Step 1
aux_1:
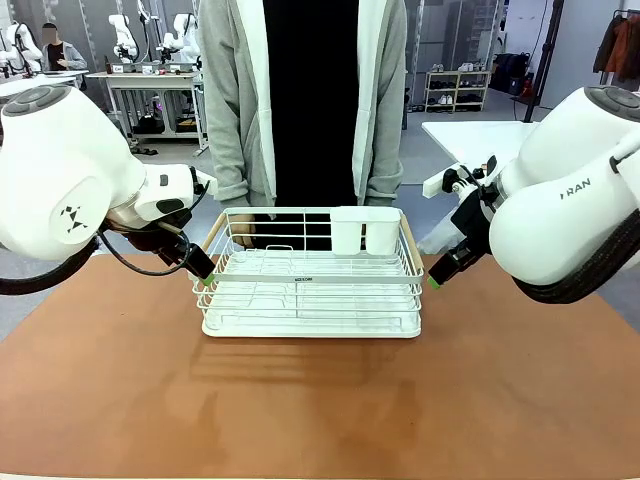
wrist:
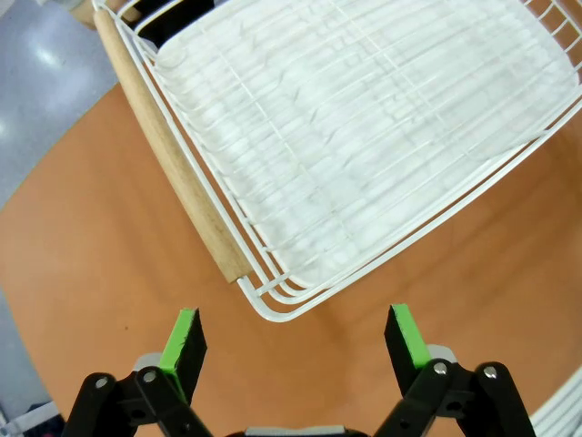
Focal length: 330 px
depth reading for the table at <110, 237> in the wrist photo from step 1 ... 32 centimetres
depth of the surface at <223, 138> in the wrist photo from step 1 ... 31 centimetres
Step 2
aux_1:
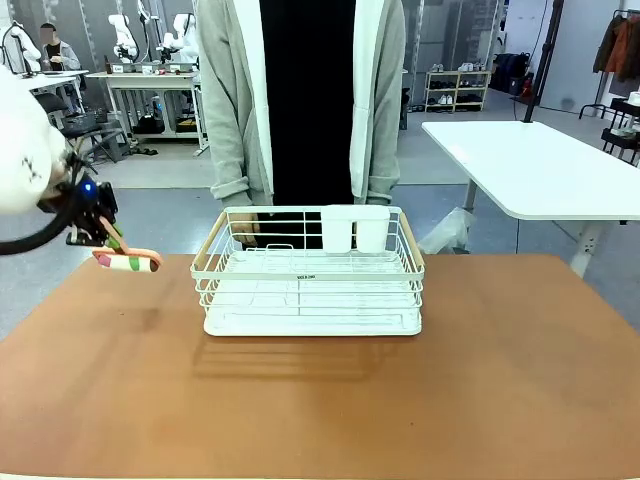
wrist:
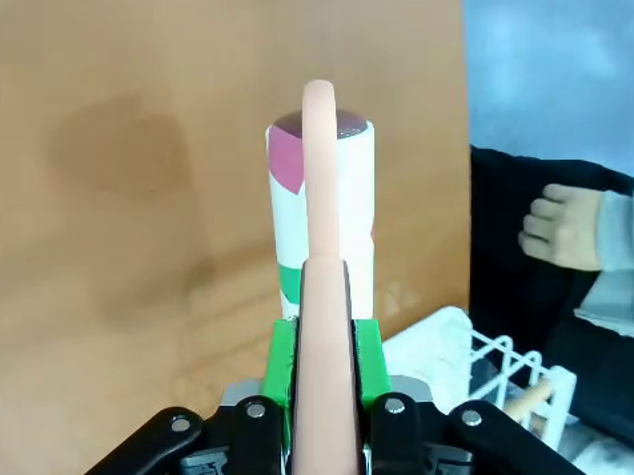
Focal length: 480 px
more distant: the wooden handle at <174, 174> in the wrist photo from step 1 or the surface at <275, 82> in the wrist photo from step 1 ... the surface at <275, 82> in the wrist photo from step 1
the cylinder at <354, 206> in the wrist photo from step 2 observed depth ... 18 centimetres
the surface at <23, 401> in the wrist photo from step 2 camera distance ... 26 centimetres
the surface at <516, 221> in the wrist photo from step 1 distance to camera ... 28 centimetres
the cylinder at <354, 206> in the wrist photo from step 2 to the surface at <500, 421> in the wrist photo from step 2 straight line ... 10 centimetres
